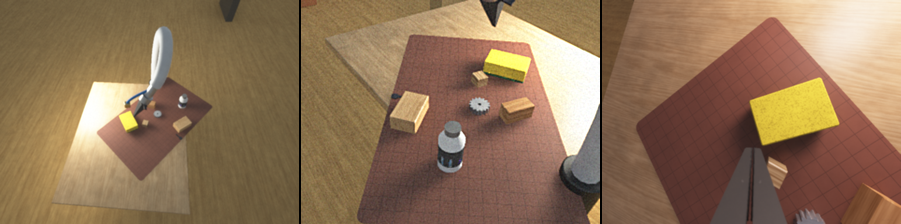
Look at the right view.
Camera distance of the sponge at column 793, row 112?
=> 17 cm
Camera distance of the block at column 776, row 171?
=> 18 cm
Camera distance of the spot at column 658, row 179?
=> 24 cm
